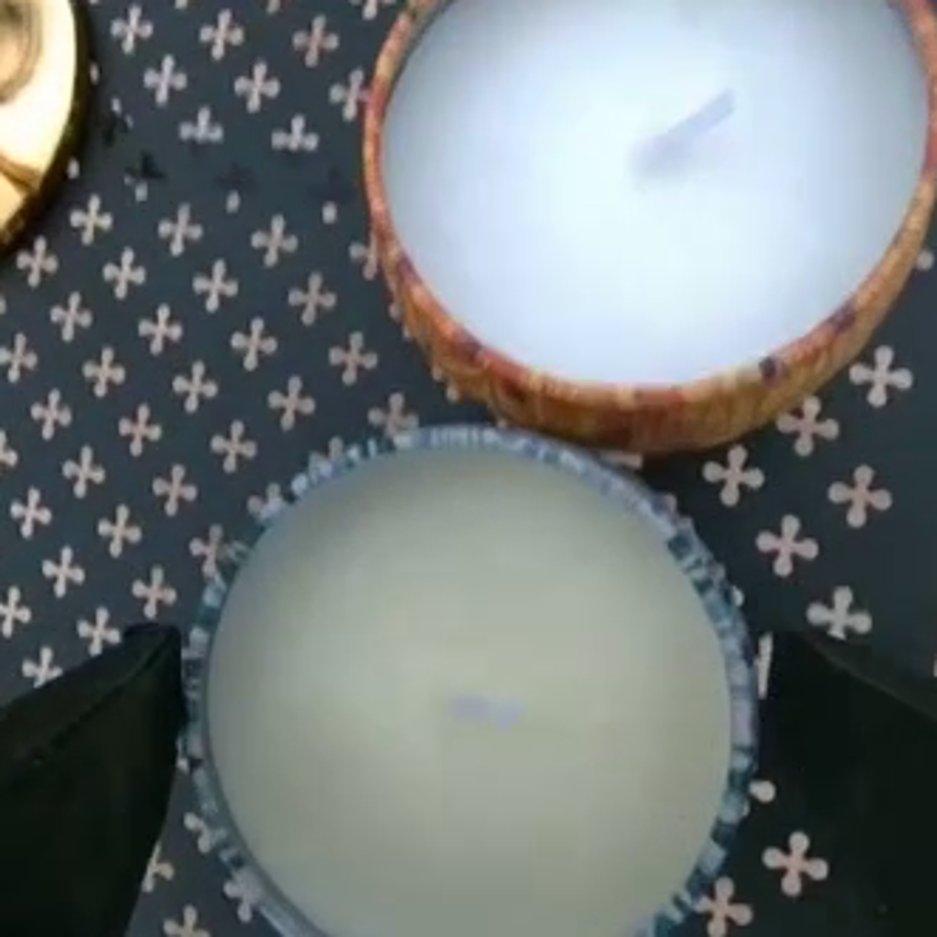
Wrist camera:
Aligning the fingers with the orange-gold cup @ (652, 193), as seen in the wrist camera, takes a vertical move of 0.05 m up.
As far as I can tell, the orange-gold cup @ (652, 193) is 0.09 m from the camera.
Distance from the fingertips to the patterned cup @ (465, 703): 0.01 m.
